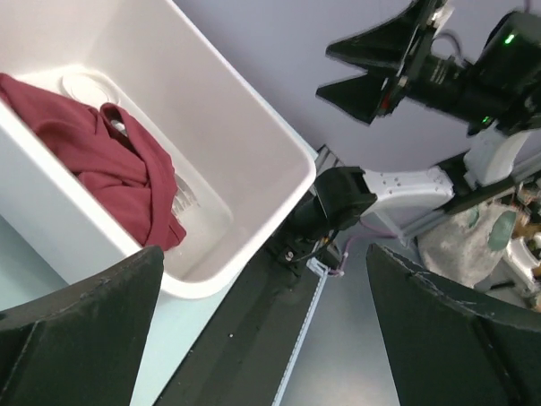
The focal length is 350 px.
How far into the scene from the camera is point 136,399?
0.322 meters

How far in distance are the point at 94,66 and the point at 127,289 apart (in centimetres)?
47.3

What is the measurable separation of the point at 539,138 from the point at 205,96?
2.116 ft

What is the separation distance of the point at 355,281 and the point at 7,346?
0.617m

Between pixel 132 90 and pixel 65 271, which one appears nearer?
pixel 65 271

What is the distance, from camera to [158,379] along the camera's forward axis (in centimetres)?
34.4

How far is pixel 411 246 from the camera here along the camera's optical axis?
0.843m

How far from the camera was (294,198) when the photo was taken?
0.367 m

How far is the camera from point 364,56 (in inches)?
14.42

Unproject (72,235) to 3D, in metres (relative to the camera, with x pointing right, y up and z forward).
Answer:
(-0.147, -0.024, 0.255)

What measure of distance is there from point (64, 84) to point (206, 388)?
40.3 centimetres

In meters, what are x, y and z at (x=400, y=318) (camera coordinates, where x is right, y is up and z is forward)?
(0.042, -0.037, 0.111)

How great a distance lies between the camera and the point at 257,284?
1.607ft

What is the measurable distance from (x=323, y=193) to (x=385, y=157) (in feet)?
1.208

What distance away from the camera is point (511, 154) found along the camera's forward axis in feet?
1.740

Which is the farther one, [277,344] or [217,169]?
[217,169]

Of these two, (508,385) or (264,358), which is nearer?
(508,385)

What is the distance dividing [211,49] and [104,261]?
0.967 ft

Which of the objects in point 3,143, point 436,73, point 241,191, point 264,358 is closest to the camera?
point 3,143

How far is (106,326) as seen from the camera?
0.316ft

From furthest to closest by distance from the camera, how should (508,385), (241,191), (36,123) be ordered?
(241,191), (36,123), (508,385)

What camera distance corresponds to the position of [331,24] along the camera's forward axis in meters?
0.733

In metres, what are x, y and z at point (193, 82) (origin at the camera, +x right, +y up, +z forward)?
(-0.100, 0.156, 0.454)
